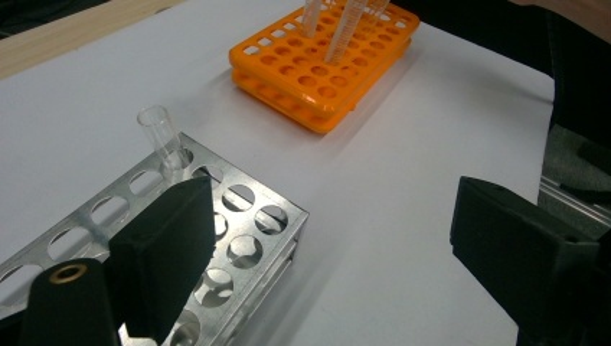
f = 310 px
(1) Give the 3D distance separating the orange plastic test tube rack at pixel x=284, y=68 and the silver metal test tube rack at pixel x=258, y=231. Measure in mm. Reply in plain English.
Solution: Measured in 3D, the distance from the orange plastic test tube rack at pixel x=284, y=68 to the silver metal test tube rack at pixel x=258, y=231 is 188 mm.
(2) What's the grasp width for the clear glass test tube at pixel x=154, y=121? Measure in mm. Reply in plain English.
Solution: Side to side, the width of the clear glass test tube at pixel x=154, y=121 is about 14 mm.
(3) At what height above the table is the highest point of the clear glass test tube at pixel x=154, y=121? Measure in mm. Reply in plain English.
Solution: The top of the clear glass test tube at pixel x=154, y=121 is 111 mm above the table.
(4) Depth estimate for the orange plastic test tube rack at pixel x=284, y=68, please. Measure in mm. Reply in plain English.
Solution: The distance from the camera to the orange plastic test tube rack at pixel x=284, y=68 comes out to 303 mm.
